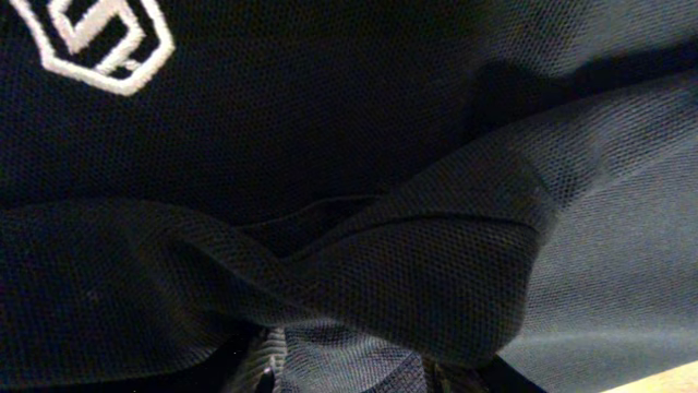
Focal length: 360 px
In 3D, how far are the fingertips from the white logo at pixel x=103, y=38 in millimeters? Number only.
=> 82
